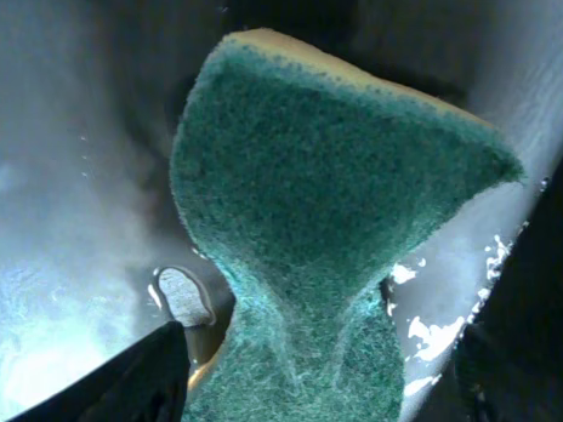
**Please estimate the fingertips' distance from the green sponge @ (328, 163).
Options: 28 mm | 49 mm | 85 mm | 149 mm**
49 mm

